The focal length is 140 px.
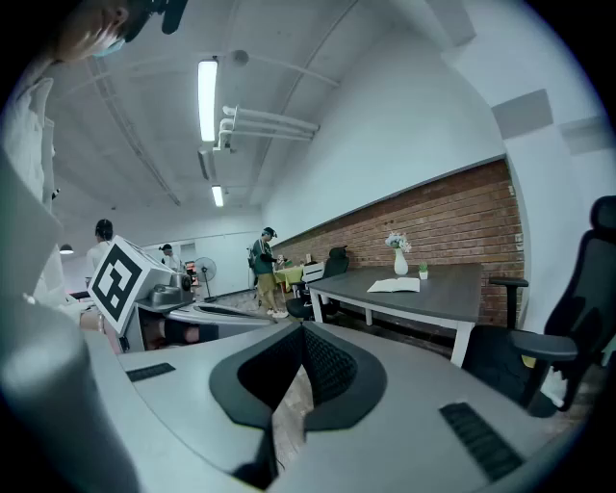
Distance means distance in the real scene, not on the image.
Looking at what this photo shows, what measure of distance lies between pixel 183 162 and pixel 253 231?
3071 millimetres

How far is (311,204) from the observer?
2.293 metres

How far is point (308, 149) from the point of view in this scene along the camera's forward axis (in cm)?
207.9

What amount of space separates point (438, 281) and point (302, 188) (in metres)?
2.331

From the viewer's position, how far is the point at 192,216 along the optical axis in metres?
4.145

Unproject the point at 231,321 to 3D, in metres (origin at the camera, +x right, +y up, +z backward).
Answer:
(-0.066, -0.063, -0.113)

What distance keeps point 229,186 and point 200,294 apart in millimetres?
3478

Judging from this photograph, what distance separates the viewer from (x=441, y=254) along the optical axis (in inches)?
36.47

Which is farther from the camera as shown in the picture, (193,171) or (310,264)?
(193,171)

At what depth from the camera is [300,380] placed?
1.007 metres

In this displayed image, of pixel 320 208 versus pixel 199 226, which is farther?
pixel 199 226

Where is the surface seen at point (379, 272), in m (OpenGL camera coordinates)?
(0.673, -0.202, -1.236)

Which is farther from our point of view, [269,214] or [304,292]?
[269,214]

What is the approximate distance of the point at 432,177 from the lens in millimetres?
798

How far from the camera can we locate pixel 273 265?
105.18 inches

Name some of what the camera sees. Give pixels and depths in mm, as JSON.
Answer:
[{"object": "standing fan", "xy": [204, 270], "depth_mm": 4140}]

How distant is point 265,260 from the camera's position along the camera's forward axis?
2455 mm

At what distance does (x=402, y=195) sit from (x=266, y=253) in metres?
2.090
